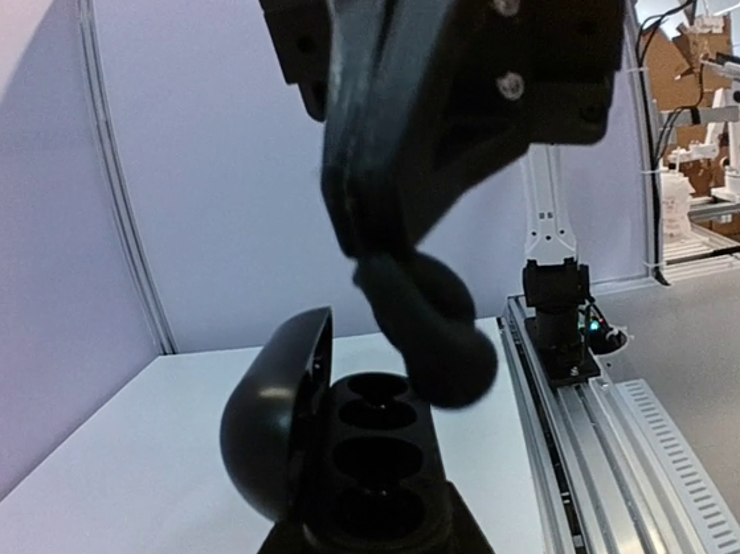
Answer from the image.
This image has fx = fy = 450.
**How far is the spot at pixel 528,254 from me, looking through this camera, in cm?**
~53.0 centimetres

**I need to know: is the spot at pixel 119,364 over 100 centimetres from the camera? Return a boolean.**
False

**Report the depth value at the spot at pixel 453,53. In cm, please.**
~6.7 centimetres

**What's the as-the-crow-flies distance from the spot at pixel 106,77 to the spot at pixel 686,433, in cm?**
~114.7 centimetres

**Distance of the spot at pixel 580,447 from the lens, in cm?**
~40.7 centimetres

